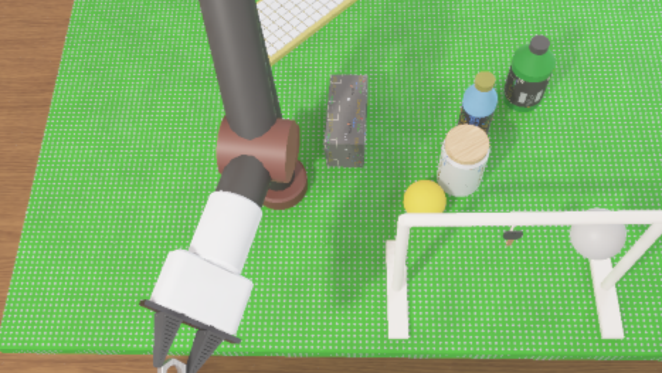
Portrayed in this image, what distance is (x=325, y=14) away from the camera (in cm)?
134.4

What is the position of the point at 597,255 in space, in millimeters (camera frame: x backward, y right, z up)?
(-879, 333, -87)

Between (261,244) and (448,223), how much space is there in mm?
386

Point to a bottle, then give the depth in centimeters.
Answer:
[529, 75], 115.0 centimeters

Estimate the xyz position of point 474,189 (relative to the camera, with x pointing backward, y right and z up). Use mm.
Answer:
(-1153, 235, -6)

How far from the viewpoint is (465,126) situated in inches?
42.97

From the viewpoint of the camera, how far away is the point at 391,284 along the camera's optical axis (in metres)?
1.088

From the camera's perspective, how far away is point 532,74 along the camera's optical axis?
1.148 meters

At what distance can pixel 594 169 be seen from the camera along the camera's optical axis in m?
1.179

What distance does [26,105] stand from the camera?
86.60 inches

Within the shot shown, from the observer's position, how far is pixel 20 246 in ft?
3.815

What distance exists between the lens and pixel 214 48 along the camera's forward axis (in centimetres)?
72.2

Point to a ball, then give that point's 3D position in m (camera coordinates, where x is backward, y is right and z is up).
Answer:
[424, 197], at (-1.096, 0.146, -0.019)

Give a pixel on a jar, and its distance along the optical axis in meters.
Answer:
[462, 160], 1.066 meters

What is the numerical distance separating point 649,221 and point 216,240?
1.707 feet

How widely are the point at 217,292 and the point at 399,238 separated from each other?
0.931 ft
